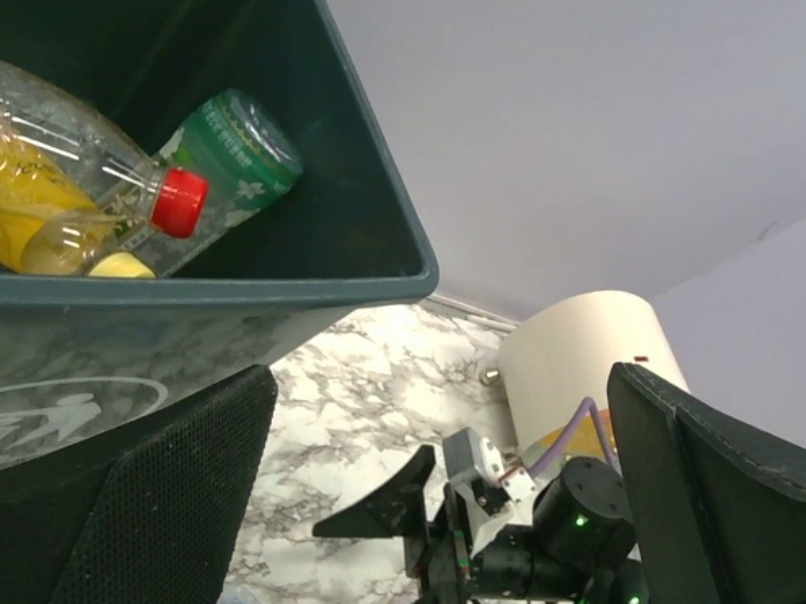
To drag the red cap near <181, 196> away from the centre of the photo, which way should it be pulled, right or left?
left
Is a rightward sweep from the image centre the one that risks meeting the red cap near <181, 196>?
no
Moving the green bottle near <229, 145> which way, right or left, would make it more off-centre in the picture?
left
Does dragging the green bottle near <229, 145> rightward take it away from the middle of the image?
no
